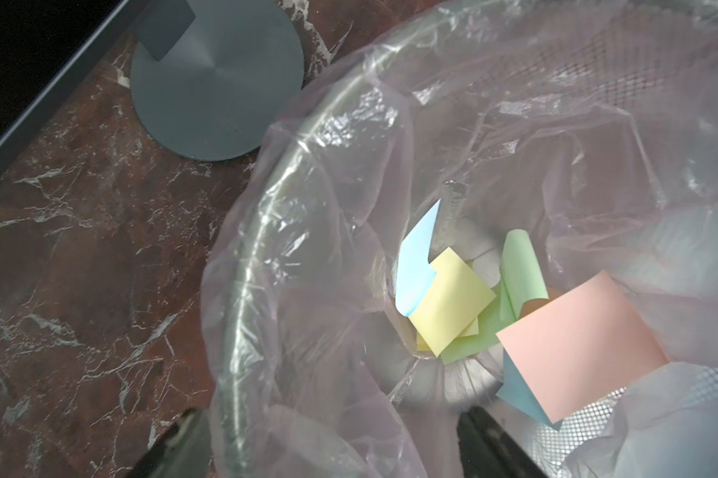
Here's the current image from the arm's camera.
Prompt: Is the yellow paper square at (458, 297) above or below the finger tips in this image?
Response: In the image, the yellow paper square at (458, 297) is above the finger tips.

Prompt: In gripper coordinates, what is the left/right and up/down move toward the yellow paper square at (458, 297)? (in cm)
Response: The gripper should go 10 cm to the right and 9 cm down.

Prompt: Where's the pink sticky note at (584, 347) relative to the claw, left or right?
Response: Going by the photo, right.

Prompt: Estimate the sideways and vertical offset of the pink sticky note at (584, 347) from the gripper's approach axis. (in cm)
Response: To line the gripper up with the pink sticky note at (584, 347) in its own frame, it should move 14 cm to the right and 7 cm down.

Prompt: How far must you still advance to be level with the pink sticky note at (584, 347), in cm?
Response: That'd be 9 cm.

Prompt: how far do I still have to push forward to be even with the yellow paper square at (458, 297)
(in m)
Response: 0.17 m along the approach axis.

